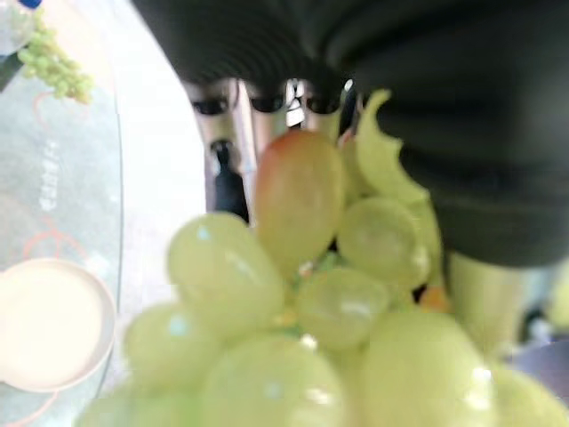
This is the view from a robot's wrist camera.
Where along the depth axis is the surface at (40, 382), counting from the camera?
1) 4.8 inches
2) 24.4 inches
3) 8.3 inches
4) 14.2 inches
4
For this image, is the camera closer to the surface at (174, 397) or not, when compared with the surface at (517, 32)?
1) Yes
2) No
2
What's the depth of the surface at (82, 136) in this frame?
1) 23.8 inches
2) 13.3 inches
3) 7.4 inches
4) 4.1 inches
1
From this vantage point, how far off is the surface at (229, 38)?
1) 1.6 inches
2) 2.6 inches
2
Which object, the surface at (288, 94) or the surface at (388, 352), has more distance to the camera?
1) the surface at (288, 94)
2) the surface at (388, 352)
1
